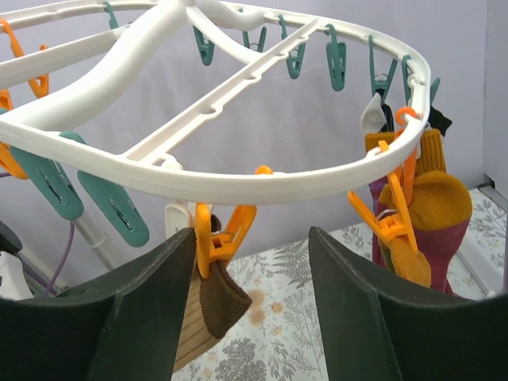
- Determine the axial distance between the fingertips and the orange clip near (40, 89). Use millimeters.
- 186 mm
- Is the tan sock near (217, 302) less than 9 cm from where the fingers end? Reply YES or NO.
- YES
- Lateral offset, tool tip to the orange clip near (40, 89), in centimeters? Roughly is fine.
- left: 21 cm
